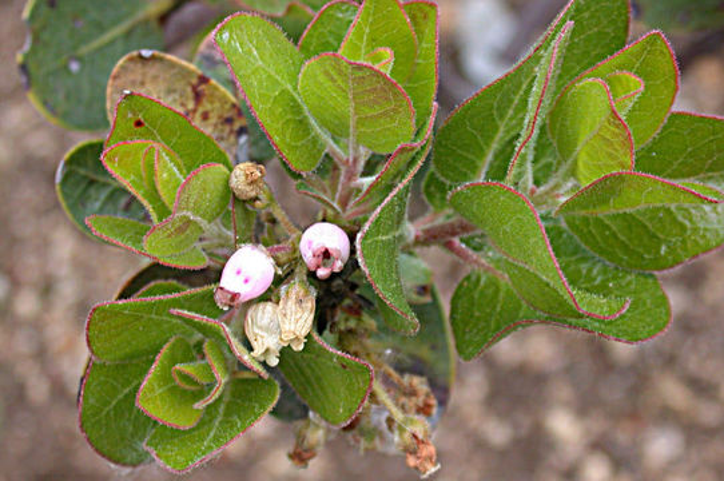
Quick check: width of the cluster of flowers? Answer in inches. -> 0.6
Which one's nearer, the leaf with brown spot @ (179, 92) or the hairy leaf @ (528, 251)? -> hairy leaf
